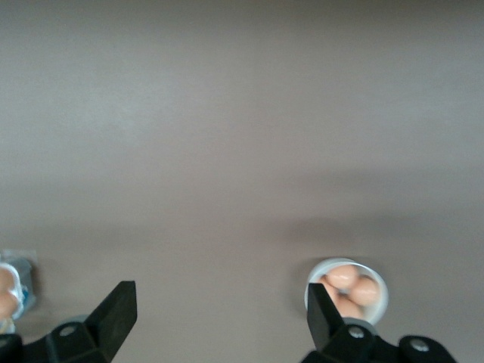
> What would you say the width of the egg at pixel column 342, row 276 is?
Around 4.7 cm, I'd say.
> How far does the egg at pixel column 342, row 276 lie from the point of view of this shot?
Close to 43.5 cm.
